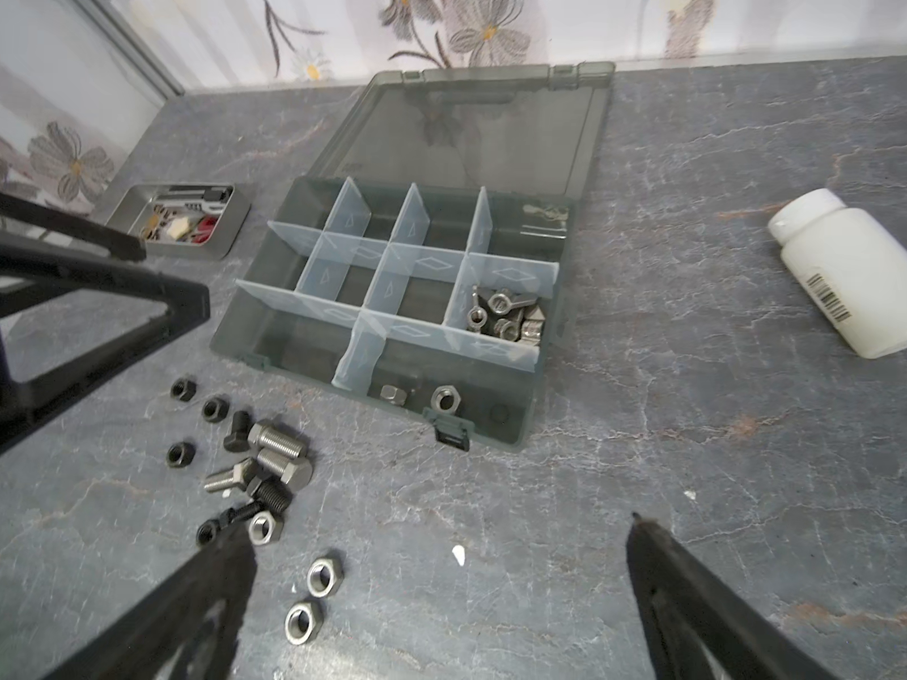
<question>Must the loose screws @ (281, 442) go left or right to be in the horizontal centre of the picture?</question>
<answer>right</answer>
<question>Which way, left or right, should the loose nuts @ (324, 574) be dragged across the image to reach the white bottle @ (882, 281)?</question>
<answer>right</answer>
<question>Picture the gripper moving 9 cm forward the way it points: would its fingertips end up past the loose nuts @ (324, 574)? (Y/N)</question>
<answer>N</answer>
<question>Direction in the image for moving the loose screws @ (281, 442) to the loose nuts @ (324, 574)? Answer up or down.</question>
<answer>down</answer>
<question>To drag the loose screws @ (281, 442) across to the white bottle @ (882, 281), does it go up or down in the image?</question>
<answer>up</answer>
